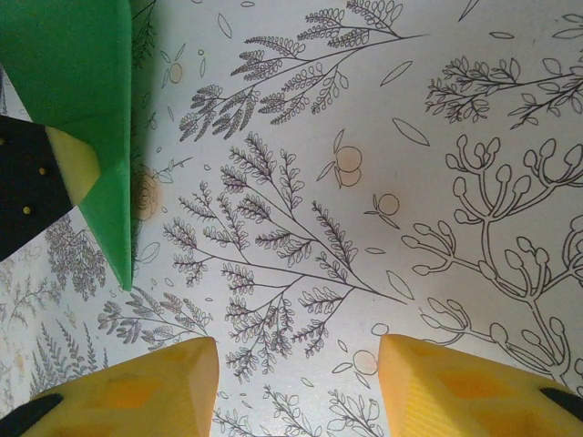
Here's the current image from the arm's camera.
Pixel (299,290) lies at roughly 13.5 cm from the camera.
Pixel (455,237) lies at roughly 10.2 cm from the camera.
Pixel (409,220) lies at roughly 11.0 cm from the camera.
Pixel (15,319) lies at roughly 31.3 cm from the camera.
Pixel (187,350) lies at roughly 8.2 cm from the camera.
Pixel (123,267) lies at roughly 19.8 cm from the camera.
